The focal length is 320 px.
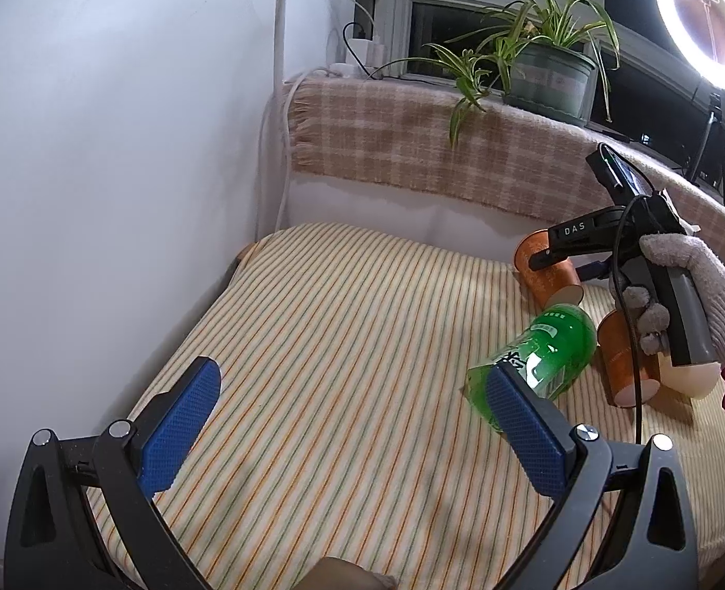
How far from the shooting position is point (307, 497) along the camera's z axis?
0.171m

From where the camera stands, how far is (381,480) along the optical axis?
18.5 centimetres

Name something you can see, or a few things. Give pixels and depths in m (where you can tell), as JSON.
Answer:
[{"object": "ring light", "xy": [708, 26]}, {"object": "plaid blanket", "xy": [401, 135], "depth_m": 0.357}, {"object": "potted plant", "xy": [546, 73], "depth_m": 0.321}, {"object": "green plastic bottle", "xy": [541, 354], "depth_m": 0.201}]

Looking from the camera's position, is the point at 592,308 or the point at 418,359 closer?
the point at 418,359

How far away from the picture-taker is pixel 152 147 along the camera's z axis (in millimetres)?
210

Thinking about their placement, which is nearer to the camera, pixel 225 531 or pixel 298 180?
pixel 225 531

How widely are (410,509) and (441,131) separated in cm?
37.8

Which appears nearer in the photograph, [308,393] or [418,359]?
[308,393]

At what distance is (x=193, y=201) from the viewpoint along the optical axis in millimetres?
289

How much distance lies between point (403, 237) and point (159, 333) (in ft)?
1.112

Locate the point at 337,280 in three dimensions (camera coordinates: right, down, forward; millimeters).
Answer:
(-27, -16, 342)

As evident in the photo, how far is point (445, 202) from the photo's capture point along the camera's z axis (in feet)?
1.320

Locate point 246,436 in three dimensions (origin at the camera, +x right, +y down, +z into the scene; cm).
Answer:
(-8.0, 10.0, 19.9)

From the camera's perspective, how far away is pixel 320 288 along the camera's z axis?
0.329 meters

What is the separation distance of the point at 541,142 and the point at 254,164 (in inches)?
14.41

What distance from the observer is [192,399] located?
8.6 cm

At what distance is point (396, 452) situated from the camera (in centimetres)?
20.0

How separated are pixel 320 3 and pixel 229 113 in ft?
0.929
